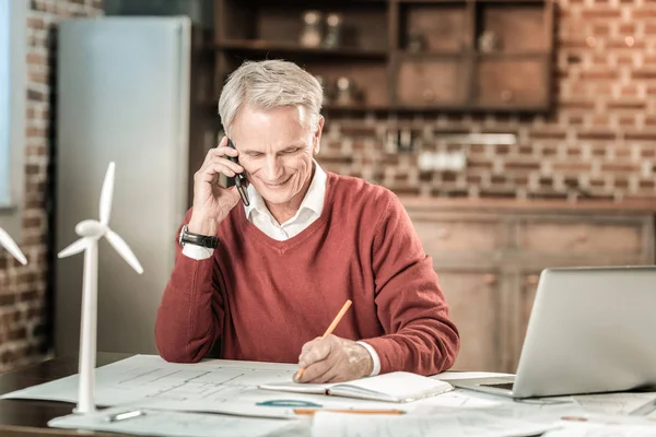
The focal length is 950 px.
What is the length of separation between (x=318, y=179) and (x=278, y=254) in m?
0.20

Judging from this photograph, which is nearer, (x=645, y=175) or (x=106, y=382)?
(x=106, y=382)

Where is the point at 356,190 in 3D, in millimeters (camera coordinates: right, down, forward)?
(67, -65, 2209)

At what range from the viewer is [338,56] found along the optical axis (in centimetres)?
494

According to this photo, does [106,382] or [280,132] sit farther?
[280,132]

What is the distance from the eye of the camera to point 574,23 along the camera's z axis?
483cm

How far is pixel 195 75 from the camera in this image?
4.22 m

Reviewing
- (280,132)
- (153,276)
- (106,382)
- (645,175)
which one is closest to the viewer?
(106,382)

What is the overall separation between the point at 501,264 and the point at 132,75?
5.96ft

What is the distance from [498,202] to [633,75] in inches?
43.3

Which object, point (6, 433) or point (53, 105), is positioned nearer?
point (6, 433)

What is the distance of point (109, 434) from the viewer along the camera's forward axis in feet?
4.43

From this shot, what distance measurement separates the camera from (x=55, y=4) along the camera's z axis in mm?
4230

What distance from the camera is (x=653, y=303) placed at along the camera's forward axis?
5.10 ft

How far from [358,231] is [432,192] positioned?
2867mm

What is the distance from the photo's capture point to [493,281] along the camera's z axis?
4.23 metres

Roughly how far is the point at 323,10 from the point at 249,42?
18.4 inches

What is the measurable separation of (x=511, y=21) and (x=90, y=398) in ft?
12.6

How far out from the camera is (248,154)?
81.6 inches

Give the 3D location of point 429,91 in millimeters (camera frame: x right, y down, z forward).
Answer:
(508, -640, 4773)

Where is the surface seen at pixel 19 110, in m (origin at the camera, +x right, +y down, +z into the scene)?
(-1.29, -0.45, 3.96)

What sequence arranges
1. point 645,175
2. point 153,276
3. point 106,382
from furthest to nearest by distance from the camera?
point 645,175 > point 153,276 > point 106,382

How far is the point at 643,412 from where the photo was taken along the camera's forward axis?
1.54 m
